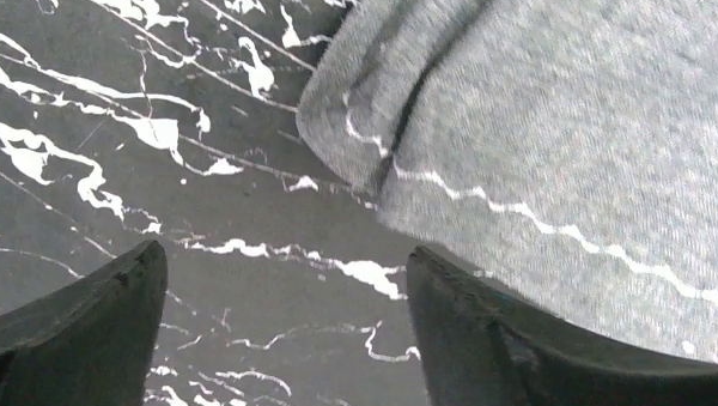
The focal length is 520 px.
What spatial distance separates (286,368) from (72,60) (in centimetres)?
17.3

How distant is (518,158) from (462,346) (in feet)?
0.378

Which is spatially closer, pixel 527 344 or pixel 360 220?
pixel 527 344

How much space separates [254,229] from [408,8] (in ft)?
0.356

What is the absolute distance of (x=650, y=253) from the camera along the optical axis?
0.225 metres

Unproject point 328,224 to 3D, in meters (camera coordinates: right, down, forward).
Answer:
(-0.013, 0.009, 0.219)

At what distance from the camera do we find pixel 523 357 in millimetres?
80

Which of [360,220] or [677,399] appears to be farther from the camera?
[360,220]

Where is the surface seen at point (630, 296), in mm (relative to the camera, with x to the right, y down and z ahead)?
(113, 39, 234)

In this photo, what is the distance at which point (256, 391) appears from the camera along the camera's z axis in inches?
10.54

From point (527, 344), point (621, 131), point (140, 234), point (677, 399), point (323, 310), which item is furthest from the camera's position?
point (323, 310)

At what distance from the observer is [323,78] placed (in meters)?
0.175

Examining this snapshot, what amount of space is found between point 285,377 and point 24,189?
153 mm

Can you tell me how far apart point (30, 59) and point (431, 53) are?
0.150 meters

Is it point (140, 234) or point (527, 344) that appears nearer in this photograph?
point (527, 344)

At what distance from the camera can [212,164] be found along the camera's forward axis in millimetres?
205

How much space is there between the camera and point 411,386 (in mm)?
264

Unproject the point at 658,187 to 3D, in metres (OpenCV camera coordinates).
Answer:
(0.112, -0.006, 0.210)

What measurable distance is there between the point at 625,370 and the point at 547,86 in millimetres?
146

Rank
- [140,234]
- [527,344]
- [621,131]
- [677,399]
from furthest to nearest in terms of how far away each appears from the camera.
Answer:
[140,234] → [621,131] → [527,344] → [677,399]

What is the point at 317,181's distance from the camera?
20.9 centimetres

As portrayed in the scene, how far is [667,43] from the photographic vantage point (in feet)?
0.607

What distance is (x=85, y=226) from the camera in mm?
219
